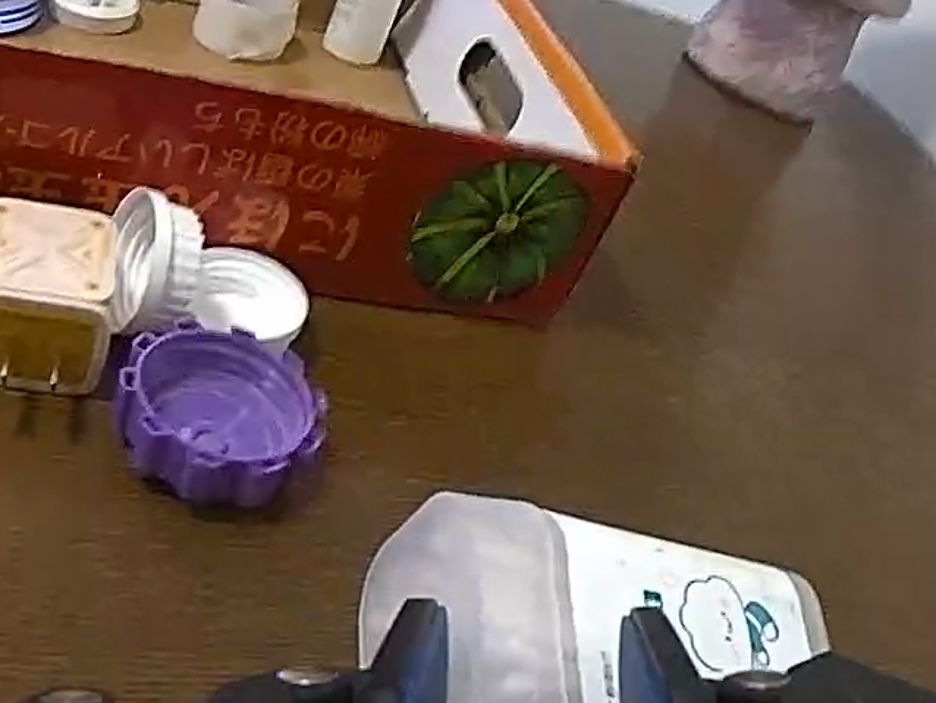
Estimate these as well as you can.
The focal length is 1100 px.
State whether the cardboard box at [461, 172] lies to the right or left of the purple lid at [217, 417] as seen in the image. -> Right.
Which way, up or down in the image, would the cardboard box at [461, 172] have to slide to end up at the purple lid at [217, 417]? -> Down.
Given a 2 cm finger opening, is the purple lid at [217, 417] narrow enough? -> Nope.
